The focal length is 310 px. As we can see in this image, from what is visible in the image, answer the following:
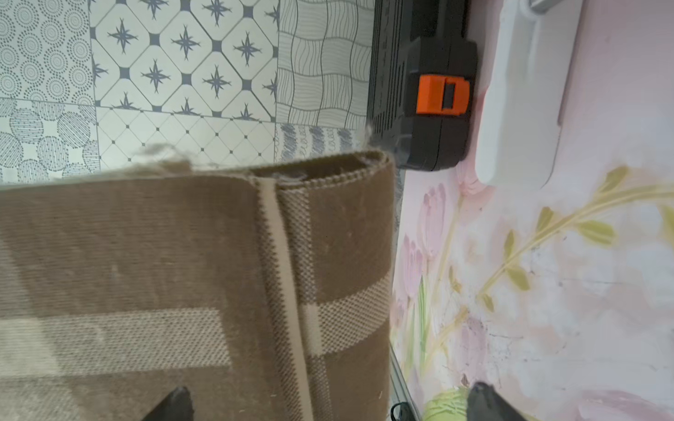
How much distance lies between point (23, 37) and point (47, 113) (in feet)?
0.401

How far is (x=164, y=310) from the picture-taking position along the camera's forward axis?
0.125 metres

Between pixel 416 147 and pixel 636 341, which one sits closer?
pixel 636 341

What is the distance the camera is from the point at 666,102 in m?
0.169

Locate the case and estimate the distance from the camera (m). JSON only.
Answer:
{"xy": [425, 75], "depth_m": 0.349}

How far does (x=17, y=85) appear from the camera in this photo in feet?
1.847

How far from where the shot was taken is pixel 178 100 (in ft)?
1.927

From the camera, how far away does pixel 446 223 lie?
0.412 metres

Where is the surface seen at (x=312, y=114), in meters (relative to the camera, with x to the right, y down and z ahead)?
(-0.048, -0.173, 0.613)

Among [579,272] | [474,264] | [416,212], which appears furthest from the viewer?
[416,212]

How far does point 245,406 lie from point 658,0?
0.290 m

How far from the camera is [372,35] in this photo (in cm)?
60.3

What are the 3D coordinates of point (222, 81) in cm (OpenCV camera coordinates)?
(-21.6, -22.4, 58.9)

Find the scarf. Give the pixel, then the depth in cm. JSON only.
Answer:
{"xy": [127, 266], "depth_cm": 12.0}

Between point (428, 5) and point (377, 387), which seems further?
point (428, 5)

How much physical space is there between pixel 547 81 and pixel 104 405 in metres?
0.320

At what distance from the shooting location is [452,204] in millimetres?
397

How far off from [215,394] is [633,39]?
289mm

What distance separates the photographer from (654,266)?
16.5cm
